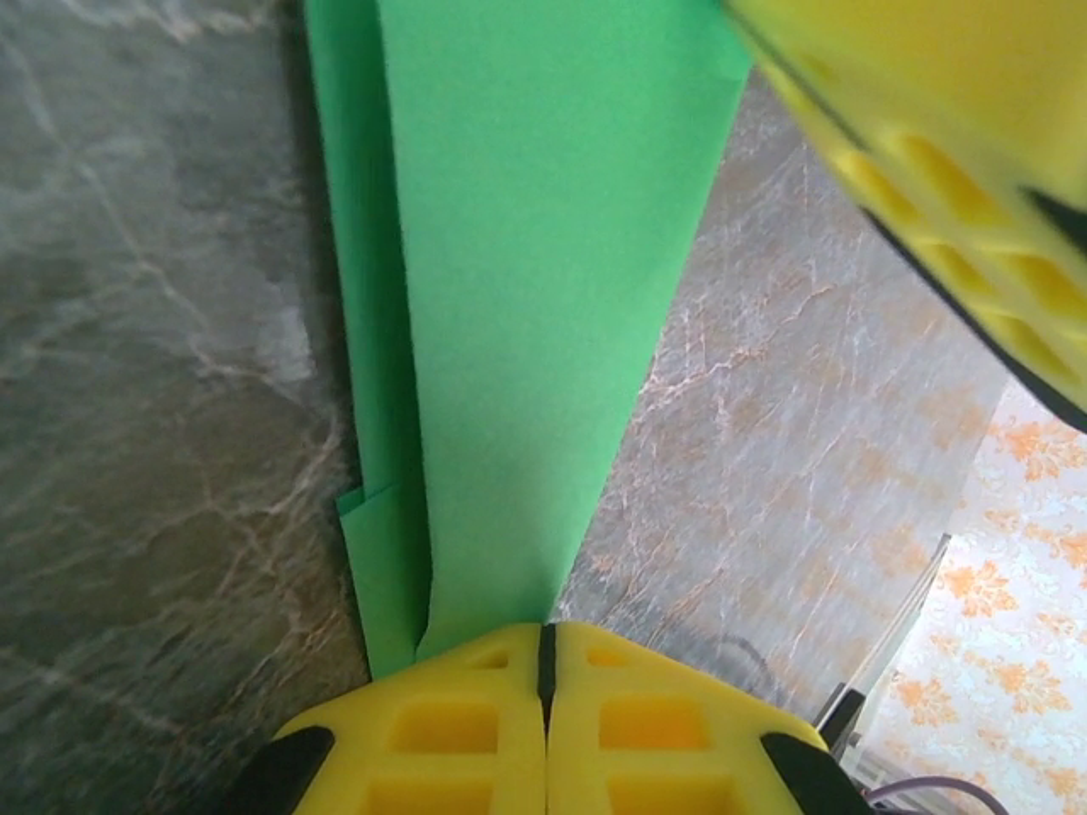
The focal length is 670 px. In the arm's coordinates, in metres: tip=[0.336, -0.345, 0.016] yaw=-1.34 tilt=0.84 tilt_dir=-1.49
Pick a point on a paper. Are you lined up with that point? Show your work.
Paper: at (529, 274)
Going straight down, the gripper lands at: (527, 644)
Gap right in the image ~ -0.001 m
Gap up in the image ~ 0.056 m
Image right, in the arm's axes = (cos(yaw), sin(yaw)) = (cos(-1.34), sin(-1.34)) = (0.229, -0.973)
Image up, in the arm's axes = (-sin(yaw), cos(yaw)) = (0.973, 0.229)
Move = gap right * image right + gap up * image up = -0.001 * (0.229, -0.973) + 0.056 * (0.973, 0.229) = (0.054, 0.014) m
Target = tip + move = (0.336, -0.345) + (0.054, 0.014) = (0.390, -0.331) m
Distance to move = sqrt(0.054**2 + 0.014**2) = 0.056 m
Lined up (within 0.02 m)? 0.056 >= 0.02, so no
